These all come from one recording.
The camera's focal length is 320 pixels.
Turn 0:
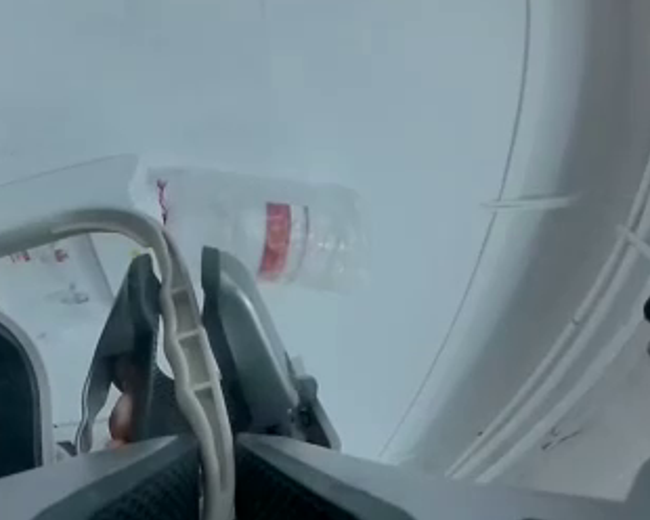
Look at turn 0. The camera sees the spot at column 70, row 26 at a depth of 45.8 centimeters.
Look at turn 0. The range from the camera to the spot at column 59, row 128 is 53.9 centimeters.
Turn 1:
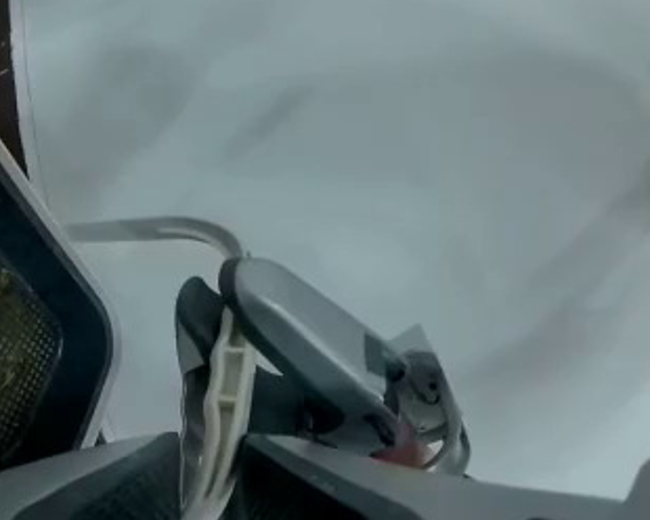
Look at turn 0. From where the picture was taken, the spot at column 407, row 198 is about 105.1 centimeters away.
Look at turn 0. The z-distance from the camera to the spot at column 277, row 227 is 73.2 centimeters.
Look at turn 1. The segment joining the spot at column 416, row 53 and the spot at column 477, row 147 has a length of 9.5 centimeters.
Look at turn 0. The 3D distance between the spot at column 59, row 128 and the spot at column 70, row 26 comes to 24.3 centimeters.
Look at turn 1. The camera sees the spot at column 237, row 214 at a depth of 28.8 centimeters.
